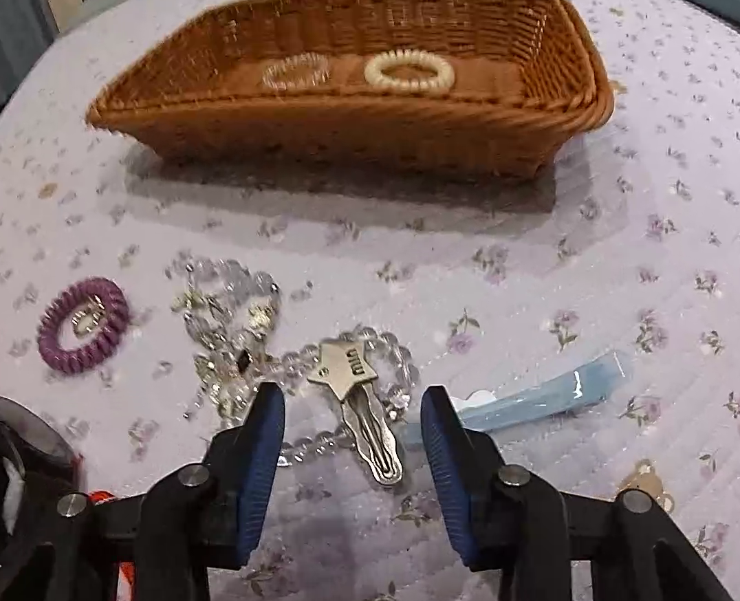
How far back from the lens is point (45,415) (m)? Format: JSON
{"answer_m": 0.144}
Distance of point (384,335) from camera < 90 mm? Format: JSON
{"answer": false}
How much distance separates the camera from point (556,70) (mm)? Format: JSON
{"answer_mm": 191}
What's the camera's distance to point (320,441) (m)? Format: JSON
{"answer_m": 0.135}
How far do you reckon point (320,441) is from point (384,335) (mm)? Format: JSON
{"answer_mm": 46}
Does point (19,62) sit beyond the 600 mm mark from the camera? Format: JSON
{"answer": true}
